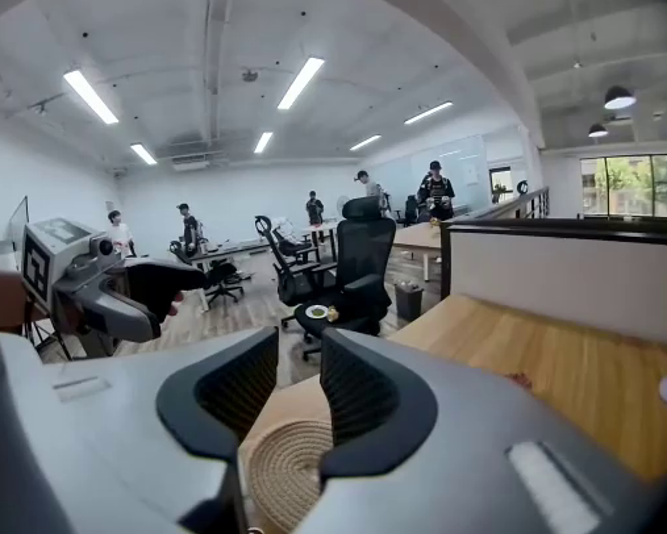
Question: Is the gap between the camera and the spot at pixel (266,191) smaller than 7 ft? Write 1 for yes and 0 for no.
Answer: 0

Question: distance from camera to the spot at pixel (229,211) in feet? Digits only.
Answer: 16.3

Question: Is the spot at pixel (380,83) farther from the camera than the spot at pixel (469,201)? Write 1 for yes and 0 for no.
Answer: 0

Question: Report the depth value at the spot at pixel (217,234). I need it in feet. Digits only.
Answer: 16.2

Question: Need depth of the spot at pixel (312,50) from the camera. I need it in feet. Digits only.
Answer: 6.8

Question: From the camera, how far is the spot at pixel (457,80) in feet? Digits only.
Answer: 10.3

